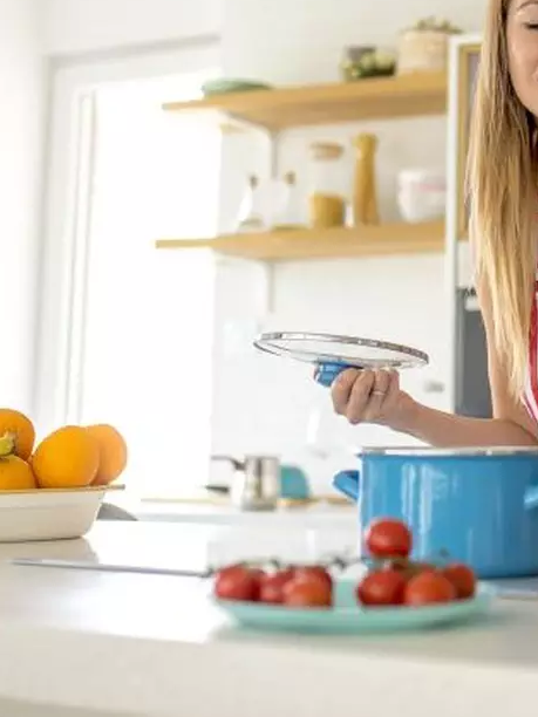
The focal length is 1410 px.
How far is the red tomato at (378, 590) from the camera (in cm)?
77.0
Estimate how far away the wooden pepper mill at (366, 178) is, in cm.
402.0
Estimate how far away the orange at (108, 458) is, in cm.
145.9
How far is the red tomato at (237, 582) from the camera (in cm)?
77.1
